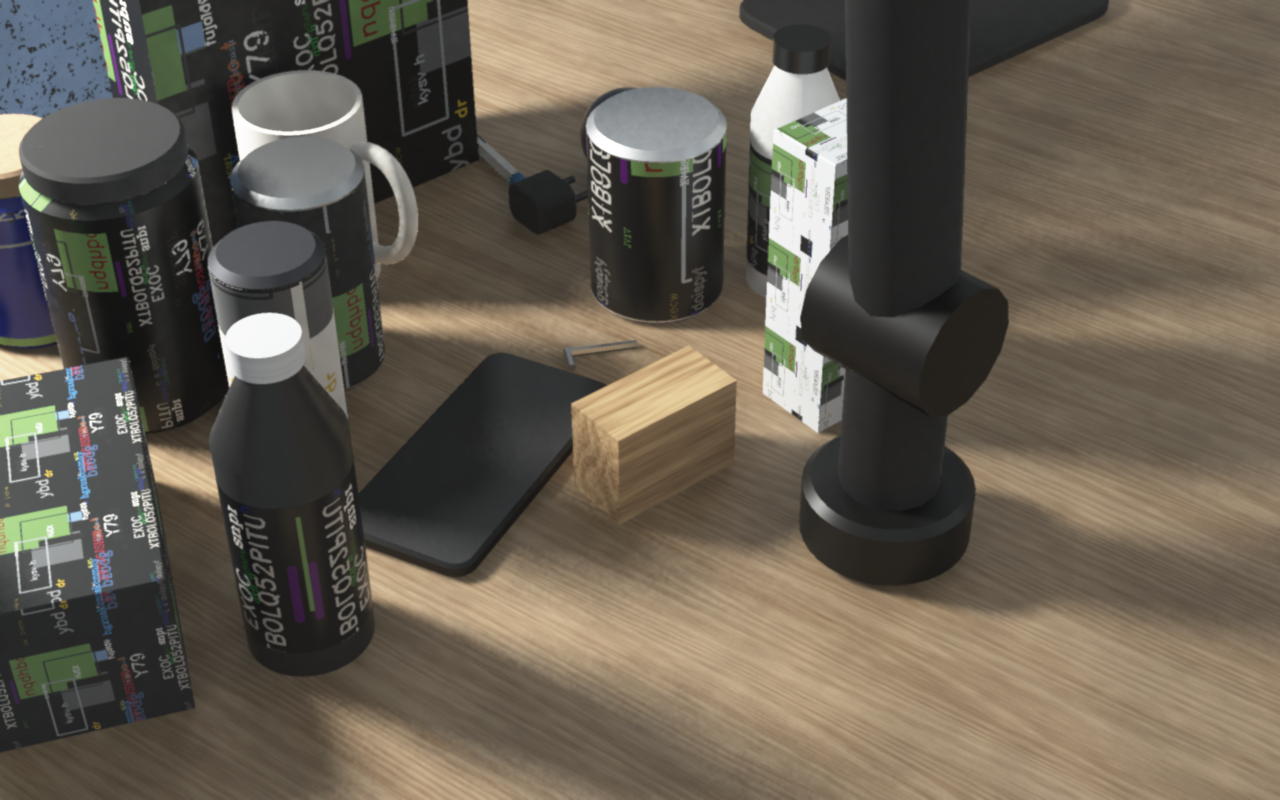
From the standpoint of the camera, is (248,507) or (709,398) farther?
(709,398)

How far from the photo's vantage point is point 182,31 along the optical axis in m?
1.00

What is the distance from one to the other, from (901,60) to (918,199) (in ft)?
0.22

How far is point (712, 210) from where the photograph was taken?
1016 mm

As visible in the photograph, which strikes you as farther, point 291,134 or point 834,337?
point 291,134

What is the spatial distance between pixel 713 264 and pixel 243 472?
1.139ft

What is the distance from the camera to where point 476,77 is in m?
1.27

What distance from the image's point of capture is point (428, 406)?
0.99 metres

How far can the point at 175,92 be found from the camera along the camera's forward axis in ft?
3.34

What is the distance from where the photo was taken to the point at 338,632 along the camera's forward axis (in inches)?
32.95

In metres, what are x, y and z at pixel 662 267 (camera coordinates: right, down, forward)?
(0.012, -0.071, 1.022)

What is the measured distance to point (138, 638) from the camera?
797 mm

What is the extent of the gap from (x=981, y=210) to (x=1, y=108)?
2.390ft

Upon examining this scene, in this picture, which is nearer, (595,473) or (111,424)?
(111,424)

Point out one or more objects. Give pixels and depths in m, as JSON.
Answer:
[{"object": "phone", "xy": [473, 465], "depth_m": 0.945}, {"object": "bottle", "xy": [290, 505], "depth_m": 0.784}]

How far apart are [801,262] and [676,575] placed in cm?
16.4

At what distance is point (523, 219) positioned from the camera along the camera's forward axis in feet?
3.68

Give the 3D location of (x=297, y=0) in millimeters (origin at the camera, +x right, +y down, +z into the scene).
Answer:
(-186, -217, 1040)
